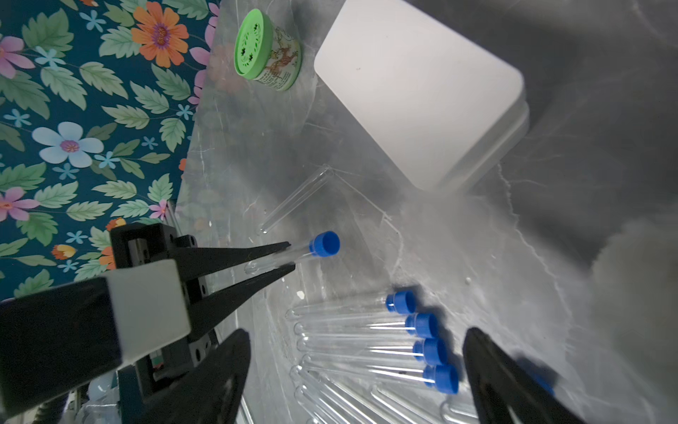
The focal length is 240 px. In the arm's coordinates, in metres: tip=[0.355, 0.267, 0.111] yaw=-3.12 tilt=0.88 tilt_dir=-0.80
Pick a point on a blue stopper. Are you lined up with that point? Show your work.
Blue stopper: pixel (323, 246)
Going straight down, the gripper lands at: (438, 298)
Offset right in the picture ~ -0.053 m
Offset up in the picture ~ 0.034 m
Picture right, in the arm's axes = (cos(yaw), sin(yaw)) = (cos(-3.12), sin(-3.12)) = (-1.000, -0.022)
Picture up, in the arm's axes = (-sin(yaw), cos(yaw)) = (0.022, -1.000)
Move = offset right * picture right + offset up * picture up = -0.053 * (-1.000, -0.022) + 0.034 * (0.022, -1.000) = (0.054, -0.033) m
New position = tip + move = (0.355, 0.267) + (0.054, -0.033) = (0.409, 0.234) m
Length of the move = sqrt(0.054**2 + (-0.033)**2) = 0.063 m
Lined up (within 0.02 m)? 0.063 >= 0.02, so no
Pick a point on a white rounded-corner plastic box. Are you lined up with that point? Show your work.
White rounded-corner plastic box: pixel (434, 96)
Going straight down, the gripper lands at: (438, 298)
Offset right in the picture ~ 0.023 m
Offset up in the picture ~ 0.109 m
Picture right, in the arm's axes = (cos(yaw), sin(yaw)) = (cos(-3.12), sin(-3.12)) = (-1.000, -0.022)
Picture up, in the arm's axes = (-sin(yaw), cos(yaw)) = (0.022, -1.000)
Move = offset right * picture right + offset up * picture up = 0.023 * (-1.000, -0.022) + 0.109 * (0.022, -1.000) = (-0.021, -0.110) m
New position = tip + move = (0.355, 0.267) + (-0.021, -0.110) = (0.334, 0.157) m
Length of the move = sqrt((-0.021)**2 + (-0.110)**2) = 0.112 m
Lined up (within 0.02 m)? 0.112 >= 0.02, so no
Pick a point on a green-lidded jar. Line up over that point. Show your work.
Green-lidded jar: pixel (267, 50)
Going straight down, the gripper lands at: (438, 298)
Offset right in the picture ~ -0.154 m
Offset up in the picture ~ 0.225 m
Picture right, in the arm's axes = (cos(yaw), sin(yaw)) = (cos(-3.12), sin(-3.12)) = (-1.000, -0.022)
Picture up, in the arm's axes = (-sin(yaw), cos(yaw)) = (0.022, -1.000)
Move = offset right * picture right + offset up * picture up = -0.154 * (-1.000, -0.022) + 0.225 * (0.022, -1.000) = (0.159, -0.222) m
New position = tip + move = (0.355, 0.267) + (0.159, -0.222) = (0.514, 0.045) m
Length of the move = sqrt(0.159**2 + (-0.222)**2) = 0.273 m
Lined up before the move (within 0.02 m)? 0.273 >= 0.02, so no
